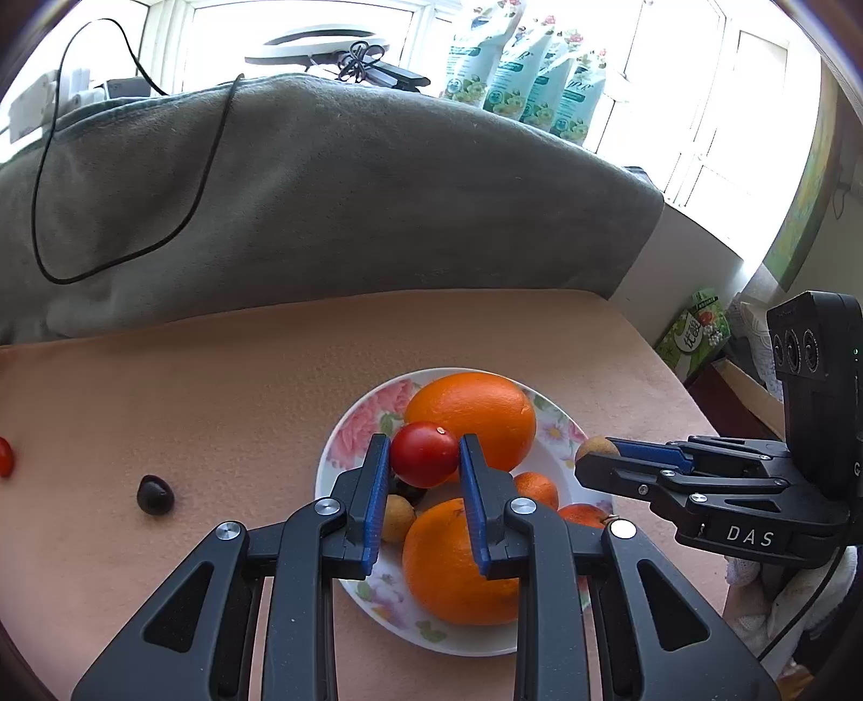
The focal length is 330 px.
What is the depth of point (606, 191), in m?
0.29
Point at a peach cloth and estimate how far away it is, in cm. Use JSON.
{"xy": [229, 405], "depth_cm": 19.8}
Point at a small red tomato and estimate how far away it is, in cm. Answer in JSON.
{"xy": [424, 451], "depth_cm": 11.0}
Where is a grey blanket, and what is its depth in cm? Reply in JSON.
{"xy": [337, 188], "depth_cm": 19.7}
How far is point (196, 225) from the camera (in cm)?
17.3
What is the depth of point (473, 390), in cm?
17.1
